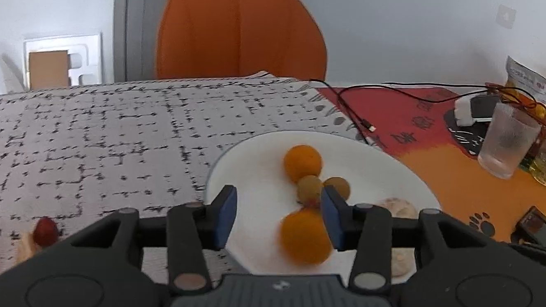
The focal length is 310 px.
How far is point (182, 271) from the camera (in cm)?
6.3
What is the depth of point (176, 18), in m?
0.632
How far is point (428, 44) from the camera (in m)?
0.846
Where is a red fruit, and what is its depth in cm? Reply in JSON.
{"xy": [47, 233], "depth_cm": 16.6}
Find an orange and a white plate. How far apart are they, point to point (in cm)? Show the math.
Orange: pixel (302, 161), depth ≈ 28.7 cm
White plate: pixel (252, 165), depth ≈ 28.1 cm
Offset across the image ≈ 4.7 cm
Depth offset = 28.7 - 28.1 = 0.6 cm
Straight-line distance = sqrt(offset across the image^2 + depth offset^2) = sqrt(4.7^2 + 0.6^2) = 4.7 cm
